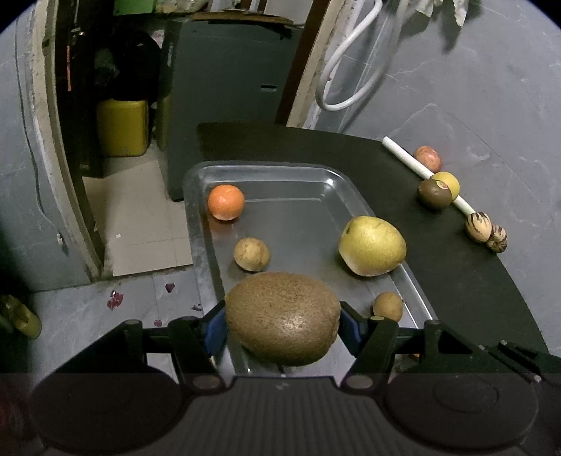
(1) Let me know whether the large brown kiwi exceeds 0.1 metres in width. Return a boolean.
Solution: false
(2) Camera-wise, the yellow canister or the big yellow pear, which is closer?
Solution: the big yellow pear
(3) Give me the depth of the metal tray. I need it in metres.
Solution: 0.291 metres
